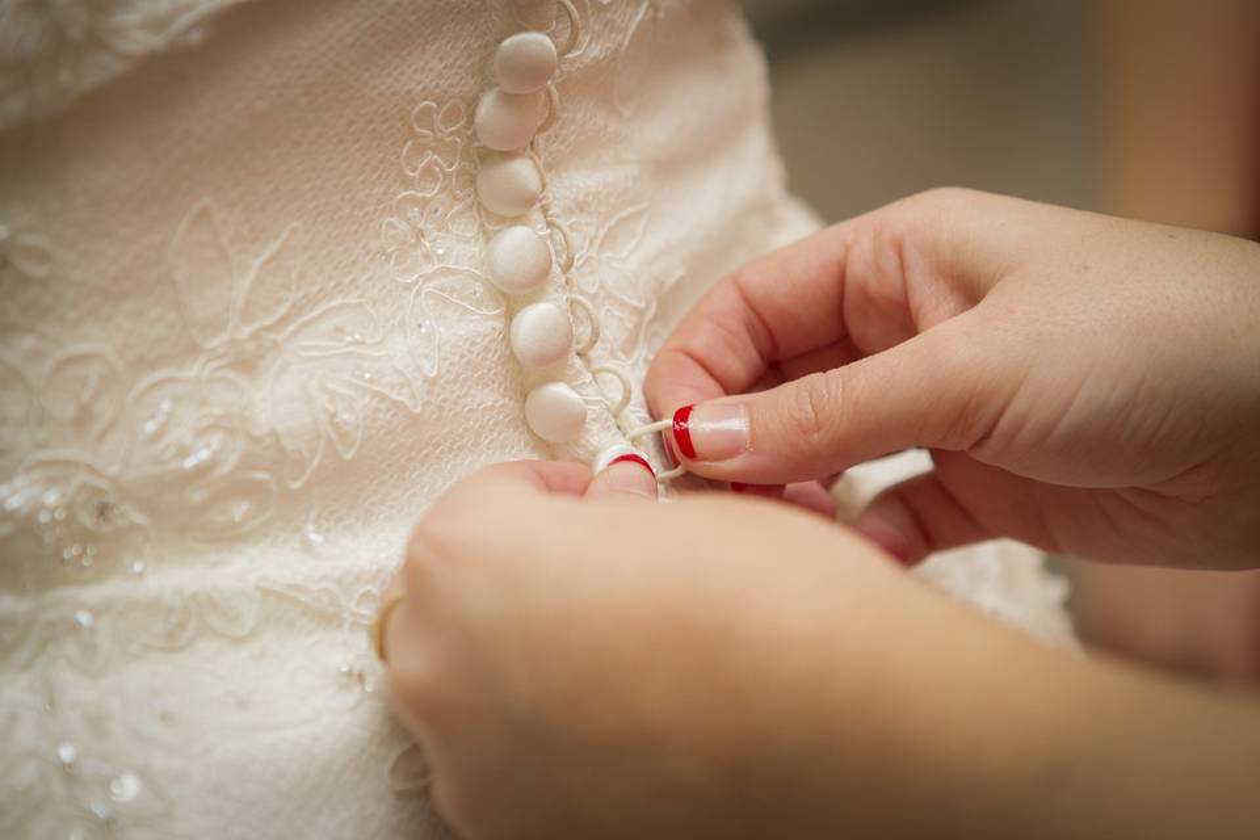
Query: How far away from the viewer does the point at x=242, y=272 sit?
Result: 17.3 centimetres
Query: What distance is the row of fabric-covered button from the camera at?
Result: 19.3 centimetres
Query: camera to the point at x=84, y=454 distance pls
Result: 16.7 centimetres
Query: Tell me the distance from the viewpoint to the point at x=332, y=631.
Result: 17.9 centimetres
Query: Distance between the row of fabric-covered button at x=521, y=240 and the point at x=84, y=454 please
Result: 8.1 centimetres
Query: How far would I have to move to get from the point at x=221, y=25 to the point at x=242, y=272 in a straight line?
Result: 3.8 centimetres
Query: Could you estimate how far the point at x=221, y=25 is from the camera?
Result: 16.3 centimetres
